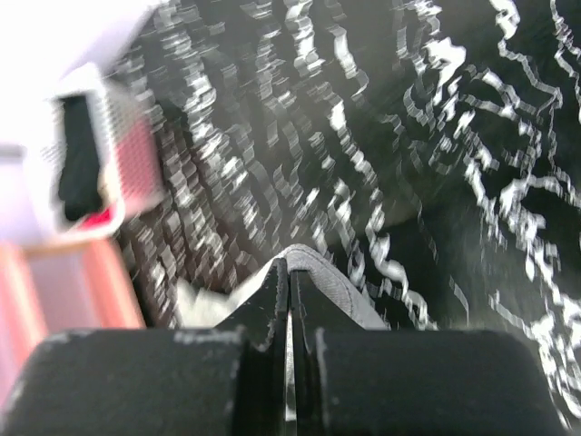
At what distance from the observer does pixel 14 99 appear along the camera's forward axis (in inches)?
26.59

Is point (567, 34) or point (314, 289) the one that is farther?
point (567, 34)

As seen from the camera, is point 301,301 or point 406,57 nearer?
point 301,301

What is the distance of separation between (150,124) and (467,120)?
0.516 m

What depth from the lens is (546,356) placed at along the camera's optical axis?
1.022 feet

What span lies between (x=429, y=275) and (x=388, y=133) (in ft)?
0.501

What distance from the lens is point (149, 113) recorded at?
61.9 centimetres

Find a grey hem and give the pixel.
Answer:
(331,278)

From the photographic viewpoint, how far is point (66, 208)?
664 mm

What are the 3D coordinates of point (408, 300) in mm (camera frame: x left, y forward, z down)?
(-124, 382, 84)

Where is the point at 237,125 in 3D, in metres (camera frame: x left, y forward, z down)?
(0.079, 0.495, -0.134)

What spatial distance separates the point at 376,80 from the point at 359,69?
23 mm

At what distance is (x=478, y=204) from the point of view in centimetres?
32.6

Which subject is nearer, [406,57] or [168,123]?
[406,57]

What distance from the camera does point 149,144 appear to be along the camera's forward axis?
24.77 inches

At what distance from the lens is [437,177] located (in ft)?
1.130

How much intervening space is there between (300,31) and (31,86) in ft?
1.841

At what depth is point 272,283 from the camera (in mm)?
114
